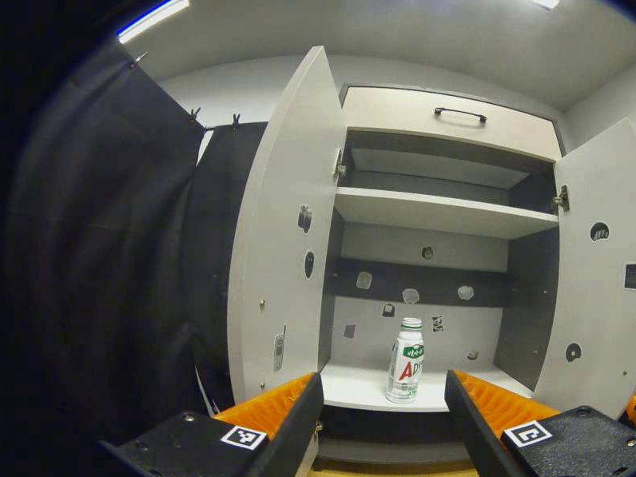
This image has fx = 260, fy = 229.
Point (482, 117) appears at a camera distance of 420 mm.
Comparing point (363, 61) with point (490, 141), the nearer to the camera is point (490, 141).
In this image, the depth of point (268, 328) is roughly 235 mm.
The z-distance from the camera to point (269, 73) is 1473 mm.
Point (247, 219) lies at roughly 208 mm from the camera.
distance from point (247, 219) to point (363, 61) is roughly 2094 mm
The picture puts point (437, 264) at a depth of 648 mm.
